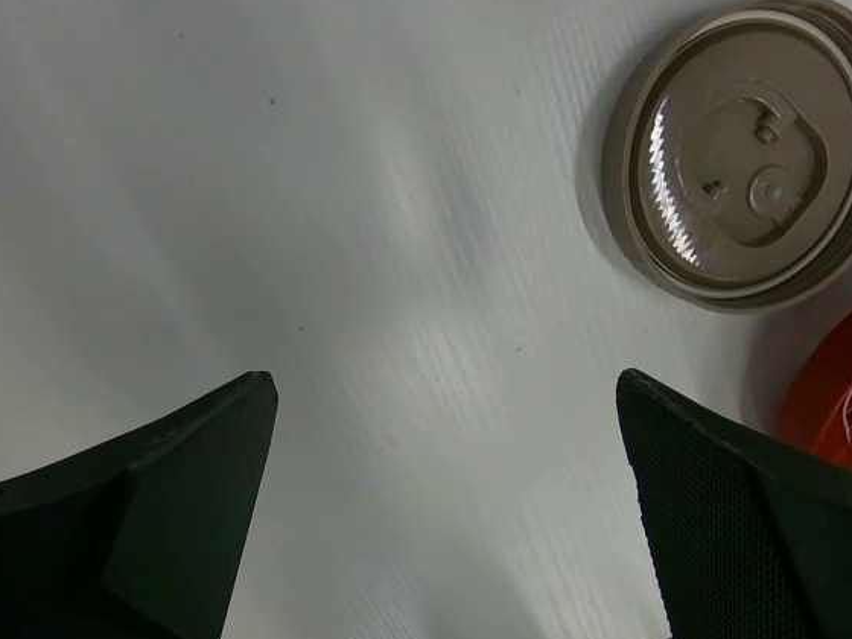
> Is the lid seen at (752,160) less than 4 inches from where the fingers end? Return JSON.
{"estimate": false}
